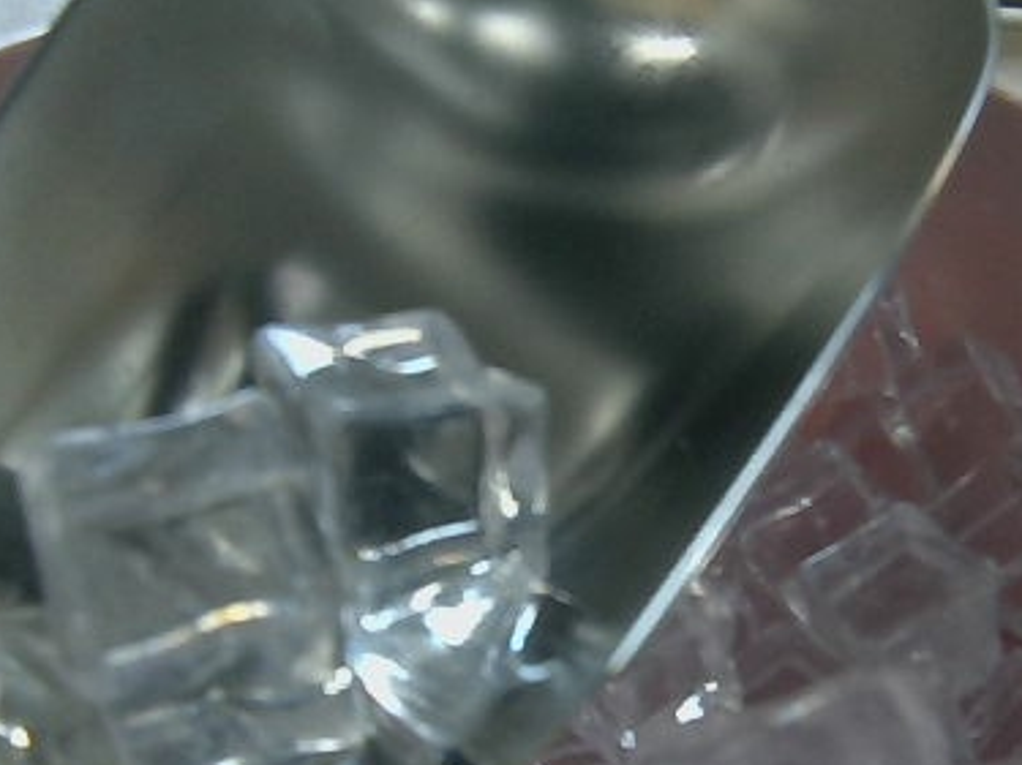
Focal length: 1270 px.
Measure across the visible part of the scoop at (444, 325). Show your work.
Physical size: about 9.9 cm
Edge pixels: (44, 46), (726, 521)
Apparent size = sqrt((726 - 44)^2 + (521 - 46)^2) = 831 px
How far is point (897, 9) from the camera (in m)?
0.164
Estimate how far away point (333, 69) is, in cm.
17.4
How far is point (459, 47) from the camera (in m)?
0.177
